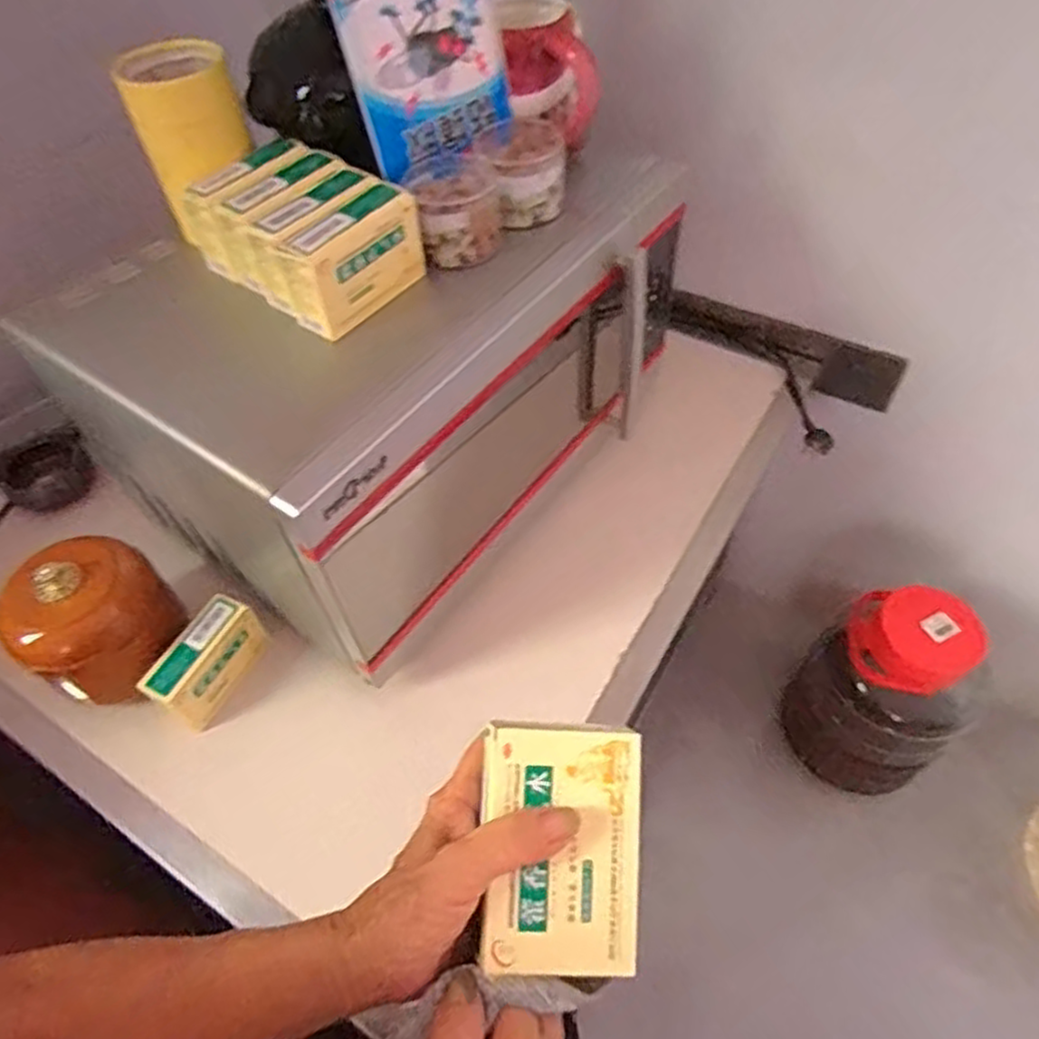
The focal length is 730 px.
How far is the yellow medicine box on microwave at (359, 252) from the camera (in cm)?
55.3
